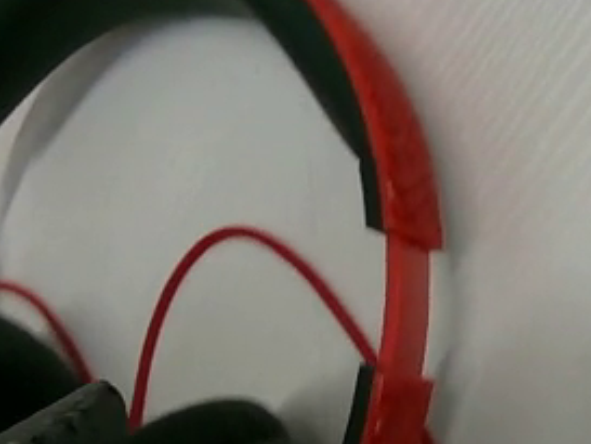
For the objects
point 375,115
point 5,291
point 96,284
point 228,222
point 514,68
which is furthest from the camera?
point 5,291

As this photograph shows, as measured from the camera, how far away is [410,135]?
0.612 ft

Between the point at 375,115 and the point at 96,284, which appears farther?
the point at 96,284

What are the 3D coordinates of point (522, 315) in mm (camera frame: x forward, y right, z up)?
(186, 51, -21)

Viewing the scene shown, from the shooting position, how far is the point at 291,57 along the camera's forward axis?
7.36 inches

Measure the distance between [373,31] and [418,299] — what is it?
0.074 metres

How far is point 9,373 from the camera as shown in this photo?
22.8 cm

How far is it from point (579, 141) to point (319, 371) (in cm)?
8.6

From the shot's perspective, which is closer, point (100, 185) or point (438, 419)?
point (438, 419)

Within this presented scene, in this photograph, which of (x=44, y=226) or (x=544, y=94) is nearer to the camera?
(x=544, y=94)

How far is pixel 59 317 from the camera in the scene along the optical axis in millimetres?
273

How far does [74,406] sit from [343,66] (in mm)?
85

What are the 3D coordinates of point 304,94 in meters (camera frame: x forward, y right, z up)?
(0.224, 0.003, 0.033)

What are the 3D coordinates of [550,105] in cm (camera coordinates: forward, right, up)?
(18.6, 5.7, 2.6)

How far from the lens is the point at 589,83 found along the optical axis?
0.593ft

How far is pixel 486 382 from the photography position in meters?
0.190

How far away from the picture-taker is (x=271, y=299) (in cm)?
22.7

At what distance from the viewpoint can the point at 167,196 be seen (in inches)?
9.84

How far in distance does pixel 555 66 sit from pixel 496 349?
0.213 feet

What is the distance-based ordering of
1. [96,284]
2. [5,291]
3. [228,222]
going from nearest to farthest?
[228,222] < [96,284] < [5,291]

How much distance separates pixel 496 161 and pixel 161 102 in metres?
0.106

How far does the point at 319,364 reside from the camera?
21.7 centimetres

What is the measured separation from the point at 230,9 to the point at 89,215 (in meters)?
0.078
